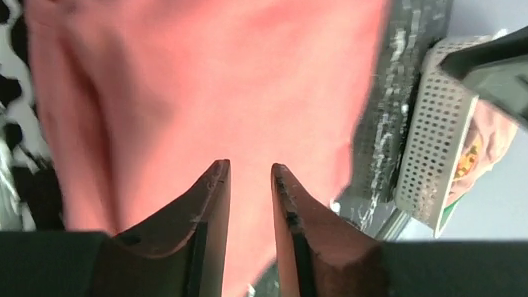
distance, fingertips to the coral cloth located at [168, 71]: 0.051 metres.
